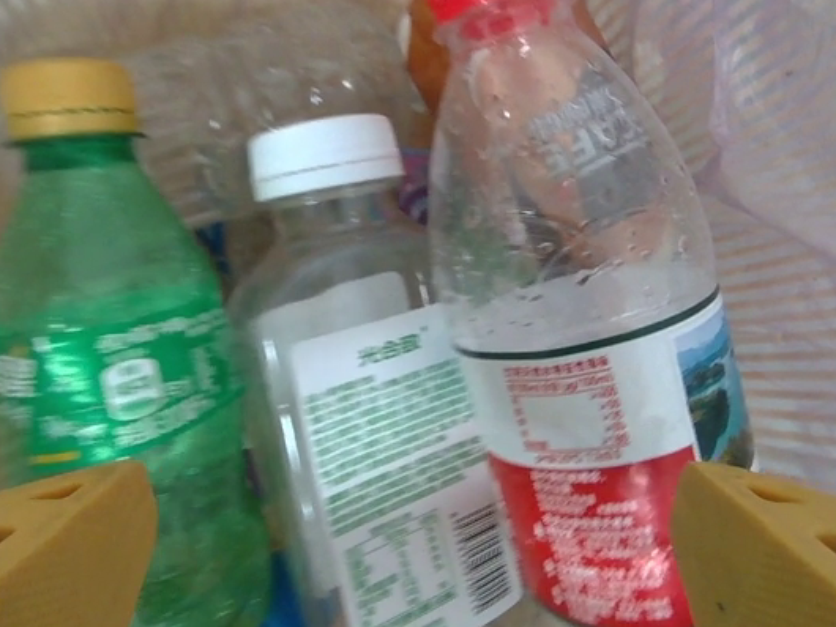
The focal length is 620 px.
> If a divider were set up midway between the yellow cap @ (49,96) and the white bottle cap @ (322,153), which compartment would the white bottle cap @ (322,153) end up in, from the camera's view: right or left?
Right
> When the white bottle cap @ (322,153) is spotted after the green bottle @ (104,333) during a straight side-to-side glance across the photo, toward which side, left or right, is the glance moving?
Right
> Which half of the photo, left or right, would you crop off to get rid of the yellow cap @ (49,96)?
Left
